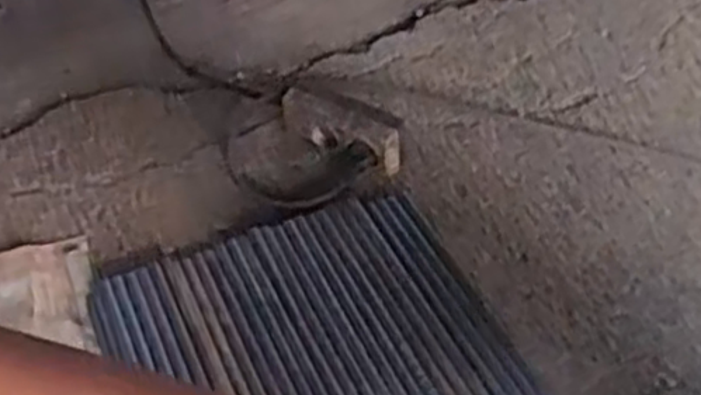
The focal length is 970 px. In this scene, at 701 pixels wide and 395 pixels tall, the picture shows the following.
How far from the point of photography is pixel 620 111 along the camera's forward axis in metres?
1.074

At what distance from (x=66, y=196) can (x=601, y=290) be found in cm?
56.6

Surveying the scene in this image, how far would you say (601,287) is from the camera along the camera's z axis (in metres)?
0.903

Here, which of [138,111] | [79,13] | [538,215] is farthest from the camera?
[79,13]

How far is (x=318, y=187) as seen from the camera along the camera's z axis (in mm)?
1011

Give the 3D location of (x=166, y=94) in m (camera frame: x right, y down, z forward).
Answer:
(-0.214, -0.119, 1.135)

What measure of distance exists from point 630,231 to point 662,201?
0.058 m

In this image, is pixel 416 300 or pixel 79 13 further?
pixel 79 13

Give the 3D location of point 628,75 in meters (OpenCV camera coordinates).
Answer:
(0.319, -0.140, 1.123)

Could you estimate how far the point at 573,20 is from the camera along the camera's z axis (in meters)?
1.195

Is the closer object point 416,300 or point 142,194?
point 416,300

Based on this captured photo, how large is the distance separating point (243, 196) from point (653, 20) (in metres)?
0.548

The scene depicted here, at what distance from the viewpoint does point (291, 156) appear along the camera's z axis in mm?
1039

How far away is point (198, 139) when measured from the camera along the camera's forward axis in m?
1.072

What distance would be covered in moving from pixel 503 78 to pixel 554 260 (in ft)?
0.916

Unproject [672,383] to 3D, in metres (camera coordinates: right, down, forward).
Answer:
(0.280, 0.162, 0.837)

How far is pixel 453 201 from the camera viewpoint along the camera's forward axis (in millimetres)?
971

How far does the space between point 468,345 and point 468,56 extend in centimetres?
41.2

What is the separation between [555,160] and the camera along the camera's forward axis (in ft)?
3.350

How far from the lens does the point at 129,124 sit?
3.644 ft

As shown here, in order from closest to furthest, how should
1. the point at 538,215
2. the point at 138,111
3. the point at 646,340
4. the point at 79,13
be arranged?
the point at 646,340, the point at 538,215, the point at 138,111, the point at 79,13

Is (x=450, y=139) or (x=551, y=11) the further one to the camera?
(x=551, y=11)

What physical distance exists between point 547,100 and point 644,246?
23.3 cm
